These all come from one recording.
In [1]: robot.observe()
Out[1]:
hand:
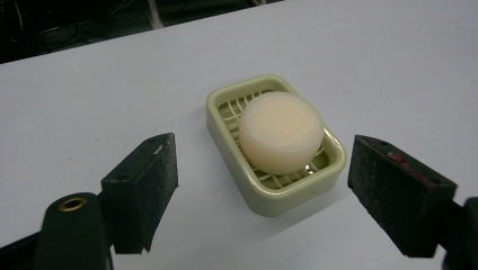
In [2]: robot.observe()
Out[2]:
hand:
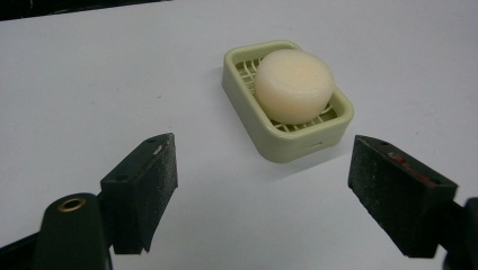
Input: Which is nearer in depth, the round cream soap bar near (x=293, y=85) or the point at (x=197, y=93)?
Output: the round cream soap bar near (x=293, y=85)
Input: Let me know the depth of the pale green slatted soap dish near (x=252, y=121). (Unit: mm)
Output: 209 millimeters
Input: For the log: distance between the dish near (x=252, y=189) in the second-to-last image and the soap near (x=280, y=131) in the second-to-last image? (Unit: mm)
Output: 48 millimeters
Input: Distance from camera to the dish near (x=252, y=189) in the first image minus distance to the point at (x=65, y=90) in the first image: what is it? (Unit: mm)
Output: -89 millimeters
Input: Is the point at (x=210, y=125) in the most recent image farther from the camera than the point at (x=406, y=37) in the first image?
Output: no
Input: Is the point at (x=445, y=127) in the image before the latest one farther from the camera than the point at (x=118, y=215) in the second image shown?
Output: yes
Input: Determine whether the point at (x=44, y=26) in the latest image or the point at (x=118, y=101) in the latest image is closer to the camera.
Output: the point at (x=118, y=101) in the latest image
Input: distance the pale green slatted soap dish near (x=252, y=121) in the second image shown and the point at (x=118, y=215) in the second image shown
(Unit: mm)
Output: 153 millimeters
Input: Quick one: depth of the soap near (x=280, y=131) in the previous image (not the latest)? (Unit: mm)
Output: 180 millimeters
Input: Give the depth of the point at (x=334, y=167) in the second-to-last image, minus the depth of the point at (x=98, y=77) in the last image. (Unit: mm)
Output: -66 millimeters
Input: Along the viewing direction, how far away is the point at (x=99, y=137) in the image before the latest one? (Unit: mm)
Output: 233 millimeters
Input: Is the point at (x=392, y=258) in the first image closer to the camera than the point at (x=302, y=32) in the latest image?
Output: yes
